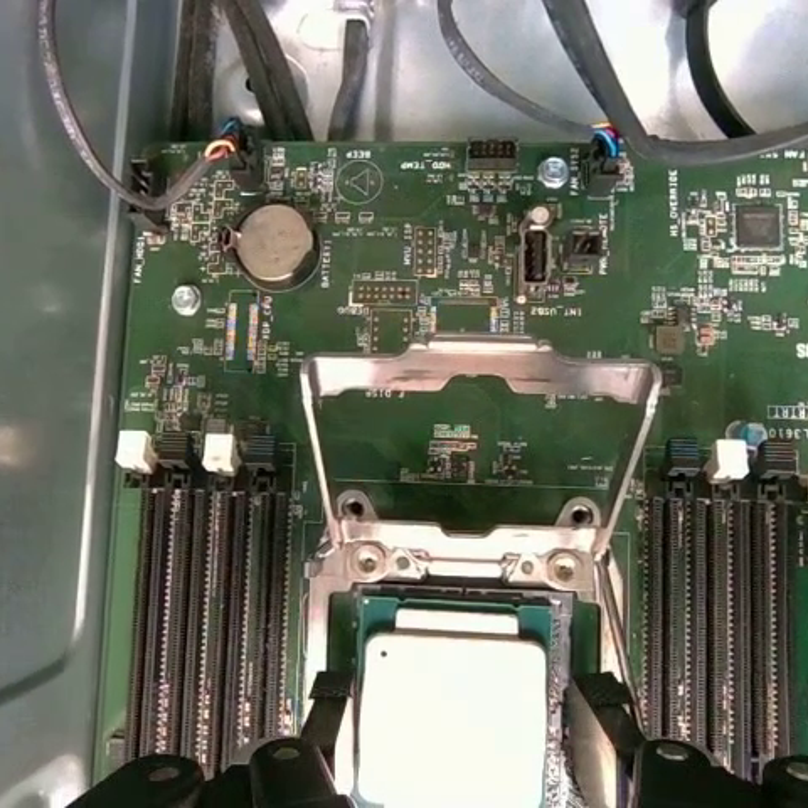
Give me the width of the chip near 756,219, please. Close to 1.1 centimetres.
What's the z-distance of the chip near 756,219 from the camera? The chip near 756,219 sits about 16.8 centimetres away.
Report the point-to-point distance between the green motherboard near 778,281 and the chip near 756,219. My estimate is 1.7 centimetres.
